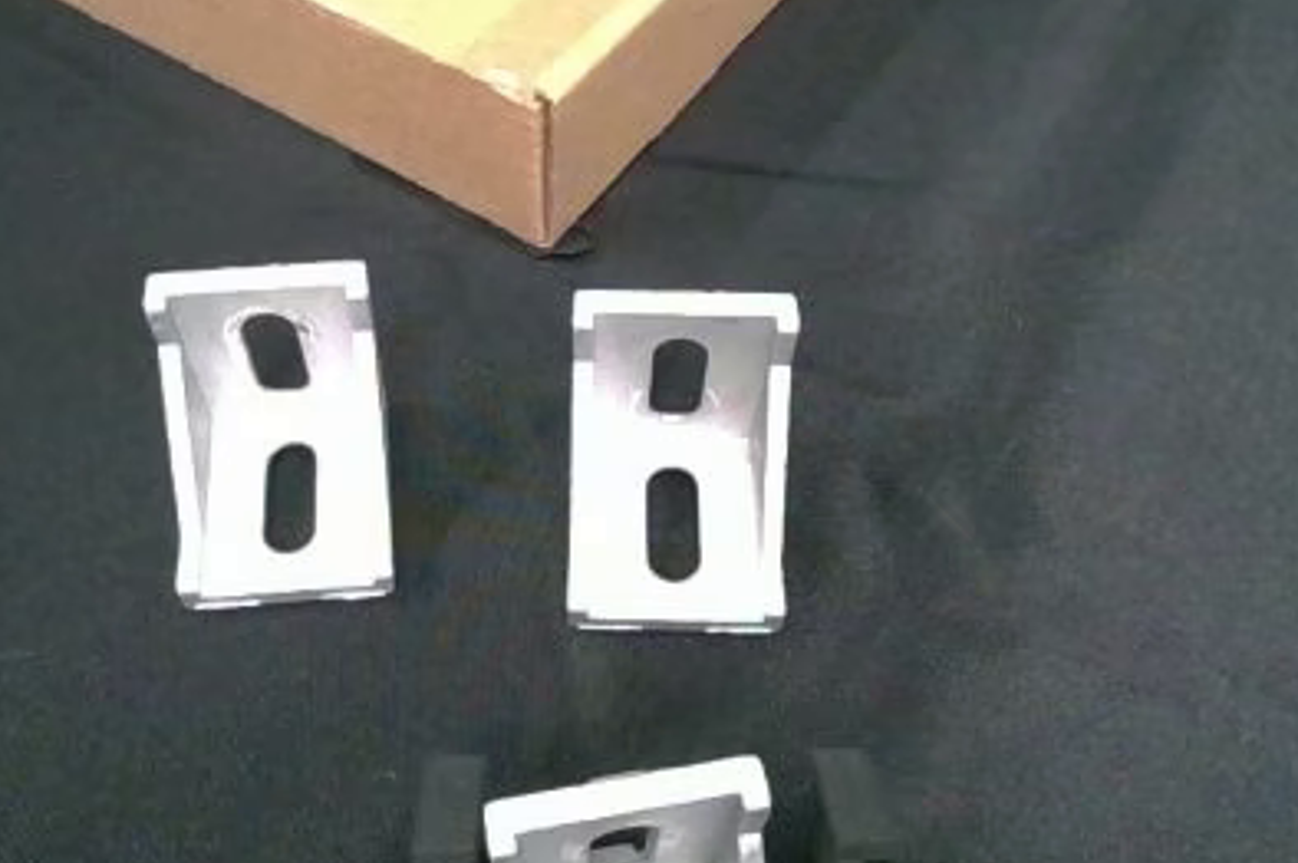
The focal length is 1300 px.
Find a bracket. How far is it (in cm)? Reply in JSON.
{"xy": [271, 387], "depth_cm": 24.2}
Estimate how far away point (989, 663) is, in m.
0.214
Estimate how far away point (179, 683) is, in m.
0.210
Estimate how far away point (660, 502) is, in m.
0.229
